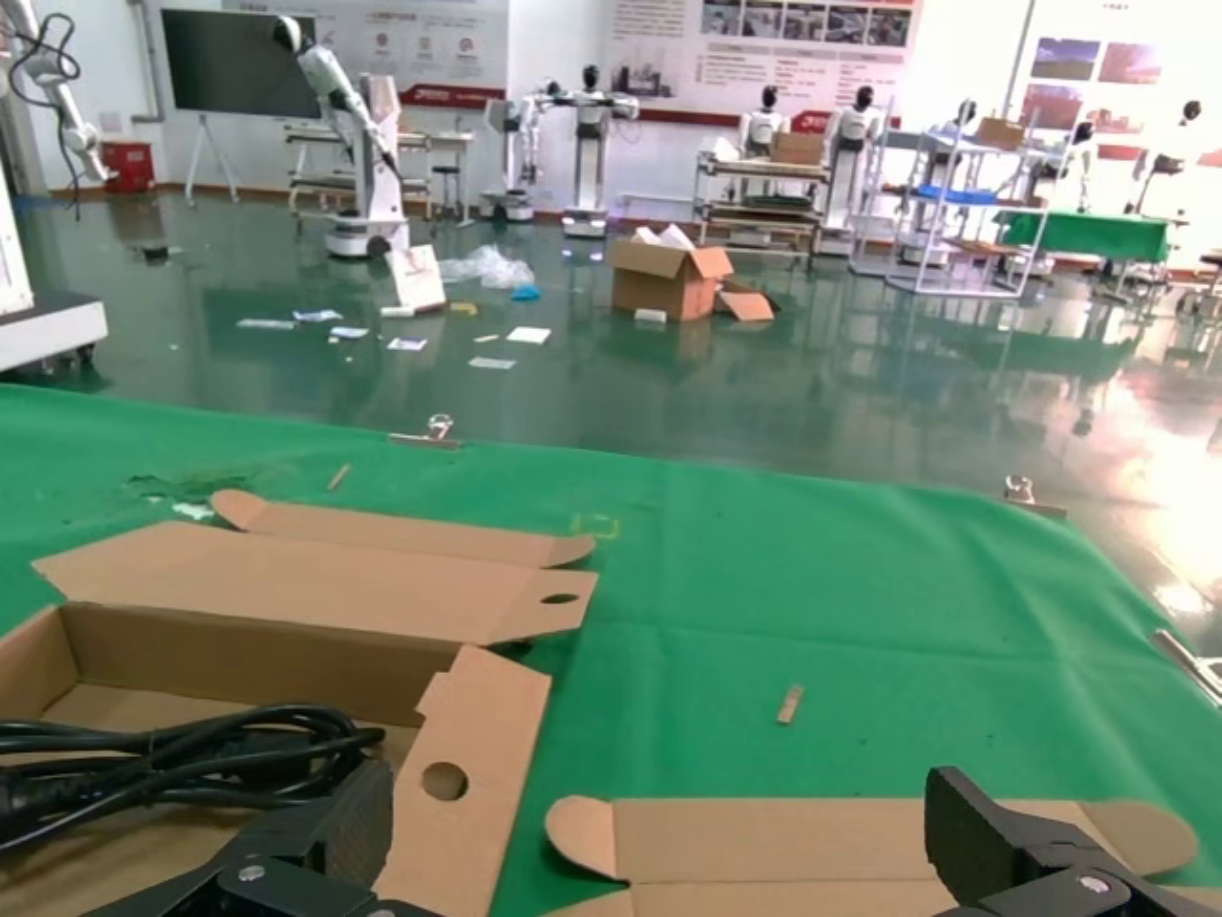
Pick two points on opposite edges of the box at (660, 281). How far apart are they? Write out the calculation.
Actual size ≈ 57.4 cm
Opposite edges: (616, 277), (714, 286)
Size in pixels = √((714 - 616)² + (286 - 277)²) = 98 px
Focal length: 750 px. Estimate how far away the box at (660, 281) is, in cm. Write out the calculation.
Depth = focal length · actual size / size in pixels = 750 · 57.4 / 98 = 439.3 cm
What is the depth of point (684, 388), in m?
3.362
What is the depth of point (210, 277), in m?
4.433
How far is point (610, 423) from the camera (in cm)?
298.1
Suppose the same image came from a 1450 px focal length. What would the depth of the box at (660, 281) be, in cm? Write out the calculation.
Depth = focal length · actual size / size in pixels = 1450 · 57.4 / 98 = 849.3 cm
